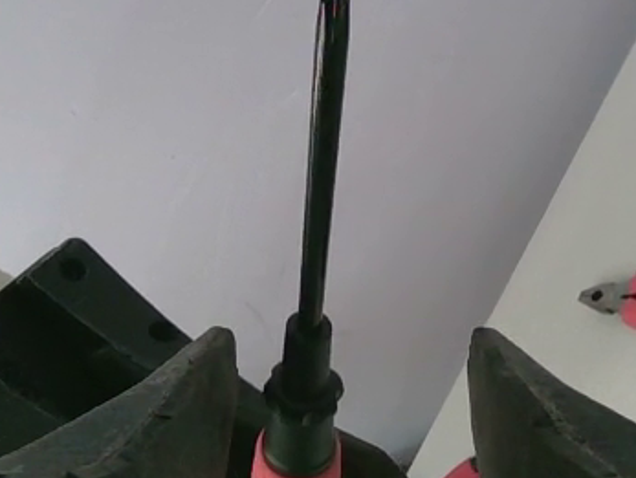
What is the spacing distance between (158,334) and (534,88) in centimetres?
62.8

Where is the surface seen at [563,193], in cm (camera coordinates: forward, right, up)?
(69.8, 24.4, 4.5)

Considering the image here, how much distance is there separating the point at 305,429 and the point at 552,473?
0.069 meters

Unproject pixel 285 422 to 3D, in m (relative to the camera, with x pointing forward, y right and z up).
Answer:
(0.145, -0.007, -0.037)

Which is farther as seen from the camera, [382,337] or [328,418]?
[382,337]

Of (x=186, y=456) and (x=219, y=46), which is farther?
(x=219, y=46)

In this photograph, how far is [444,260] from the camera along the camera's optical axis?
775mm

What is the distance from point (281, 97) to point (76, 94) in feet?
0.613

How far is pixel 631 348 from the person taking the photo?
0.529 meters

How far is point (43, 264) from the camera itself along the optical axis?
0.699ft

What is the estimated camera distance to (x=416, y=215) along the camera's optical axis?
2.479ft

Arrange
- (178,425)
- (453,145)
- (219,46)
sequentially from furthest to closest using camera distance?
(453,145)
(219,46)
(178,425)

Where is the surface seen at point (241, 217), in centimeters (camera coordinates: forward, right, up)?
(72.0, -7.6, 2.2)

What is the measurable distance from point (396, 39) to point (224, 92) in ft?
0.579

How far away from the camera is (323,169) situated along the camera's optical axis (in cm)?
11.3

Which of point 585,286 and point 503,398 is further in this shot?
point 585,286

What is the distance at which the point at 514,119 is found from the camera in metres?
0.750

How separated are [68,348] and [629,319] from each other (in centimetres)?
43.9

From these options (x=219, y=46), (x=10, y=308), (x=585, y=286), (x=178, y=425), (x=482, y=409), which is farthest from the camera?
(x=219, y=46)

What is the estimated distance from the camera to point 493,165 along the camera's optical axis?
759mm

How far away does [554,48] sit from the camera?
2.426 ft

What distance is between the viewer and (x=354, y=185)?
2.411ft

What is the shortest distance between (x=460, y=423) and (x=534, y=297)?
0.478 feet
